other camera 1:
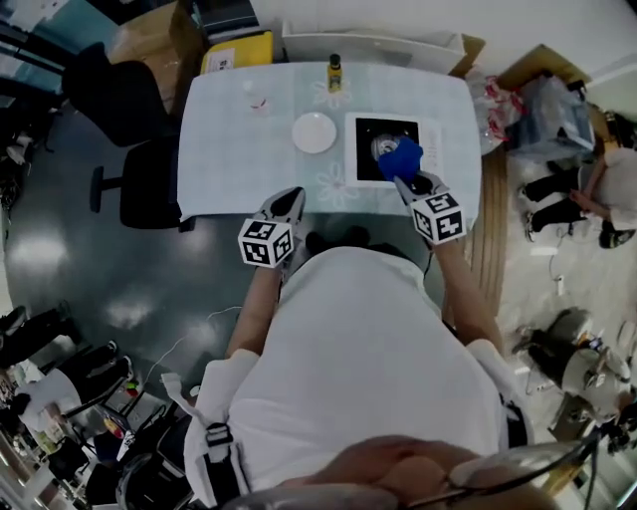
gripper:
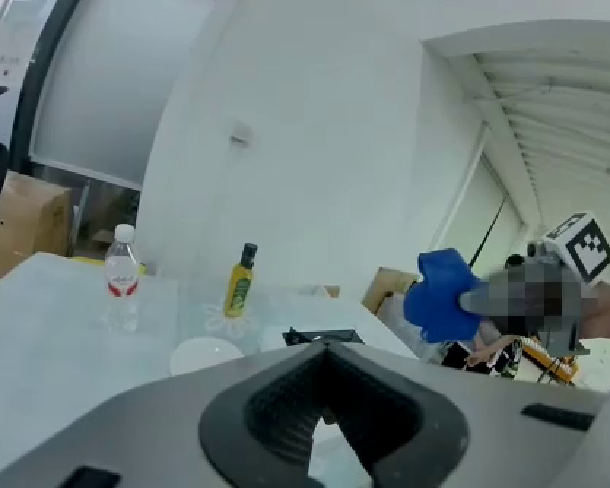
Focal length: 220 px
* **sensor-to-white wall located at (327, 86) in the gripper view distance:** 101.2 cm.
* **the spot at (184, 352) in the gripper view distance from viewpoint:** 37.7 cm.
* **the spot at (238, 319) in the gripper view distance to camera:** 55.8 cm.
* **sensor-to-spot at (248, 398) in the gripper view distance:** 6.2 cm.
